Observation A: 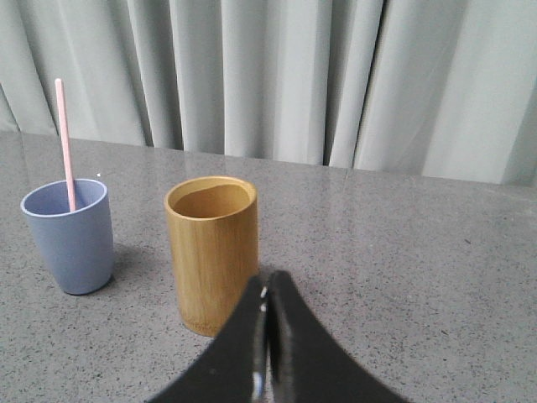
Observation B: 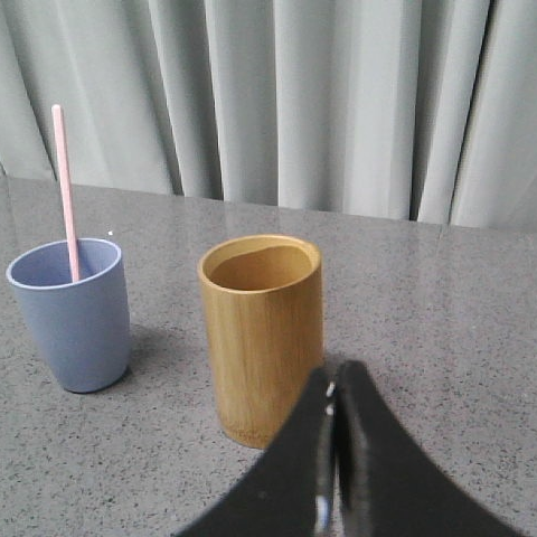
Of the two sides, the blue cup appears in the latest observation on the left.
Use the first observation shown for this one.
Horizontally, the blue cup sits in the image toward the left.
